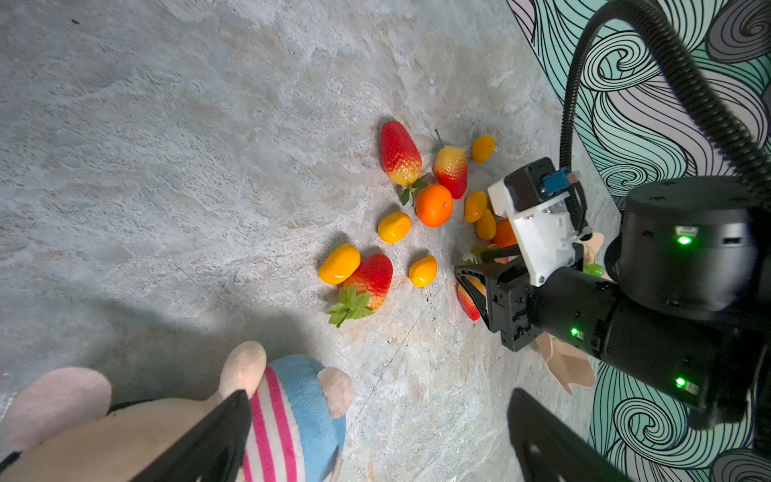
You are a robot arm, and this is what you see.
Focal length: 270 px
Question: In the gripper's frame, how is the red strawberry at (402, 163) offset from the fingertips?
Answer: 2 cm to the right, then 4 cm up, then 20 cm forward.

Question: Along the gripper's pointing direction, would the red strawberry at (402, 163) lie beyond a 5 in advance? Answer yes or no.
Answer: Yes.

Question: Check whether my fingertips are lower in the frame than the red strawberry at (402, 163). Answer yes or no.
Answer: Yes.

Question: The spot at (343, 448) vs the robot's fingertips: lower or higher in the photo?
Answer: Lower.

